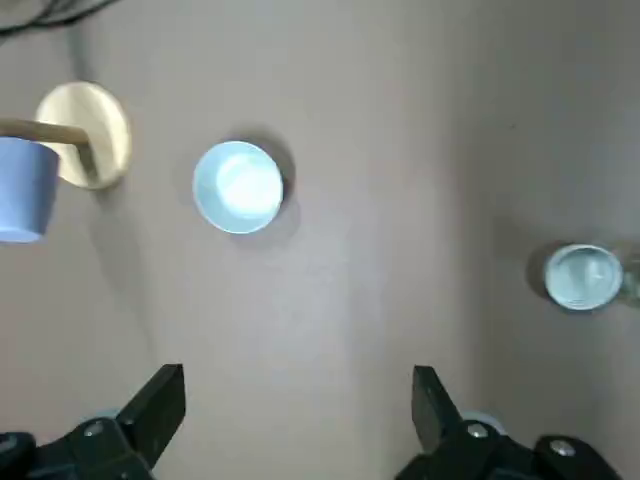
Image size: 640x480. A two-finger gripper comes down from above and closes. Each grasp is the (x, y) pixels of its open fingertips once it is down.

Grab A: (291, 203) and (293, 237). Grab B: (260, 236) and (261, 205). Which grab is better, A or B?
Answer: B

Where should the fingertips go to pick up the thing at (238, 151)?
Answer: [[247, 211], [251, 238]]

